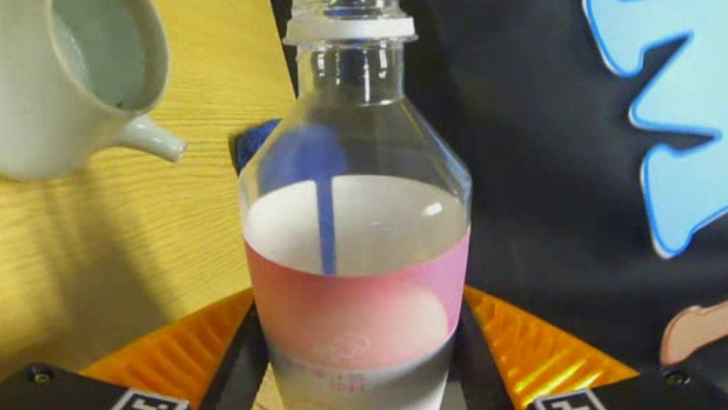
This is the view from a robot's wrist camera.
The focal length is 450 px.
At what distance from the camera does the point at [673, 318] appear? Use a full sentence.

The camera's distance to the point at [673, 318] comes out to 0.495 m.

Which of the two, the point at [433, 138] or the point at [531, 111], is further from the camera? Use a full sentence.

Between the point at [433, 138] and the point at [531, 111], the object deeper in the scene is the point at [531, 111].

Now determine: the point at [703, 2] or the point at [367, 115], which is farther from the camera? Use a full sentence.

Comparing how far the point at [703, 2] and the point at [367, 115] are from the camera, the farther is the point at [703, 2].

